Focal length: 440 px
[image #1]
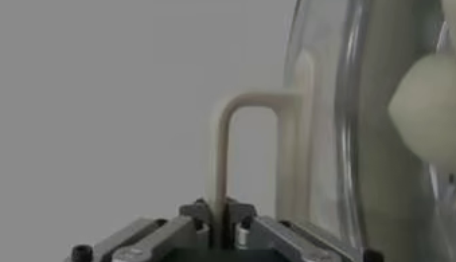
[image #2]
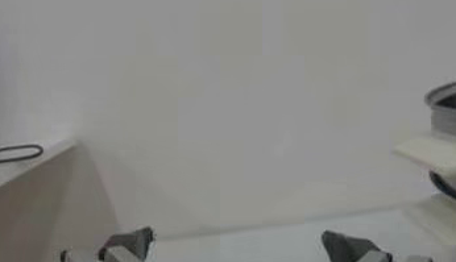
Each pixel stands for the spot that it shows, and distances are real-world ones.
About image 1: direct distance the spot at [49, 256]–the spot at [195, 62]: 29.9 centimeters
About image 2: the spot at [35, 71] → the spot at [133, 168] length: 23.5 centimeters
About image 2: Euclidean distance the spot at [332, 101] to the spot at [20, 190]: 55.8 centimeters
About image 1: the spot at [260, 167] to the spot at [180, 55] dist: 16.6 centimeters
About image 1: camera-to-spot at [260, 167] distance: 54.7 centimeters
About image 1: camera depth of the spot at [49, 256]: 54.2 centimeters
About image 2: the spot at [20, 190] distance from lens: 75.8 centimeters
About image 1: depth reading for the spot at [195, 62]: 53.0 centimeters
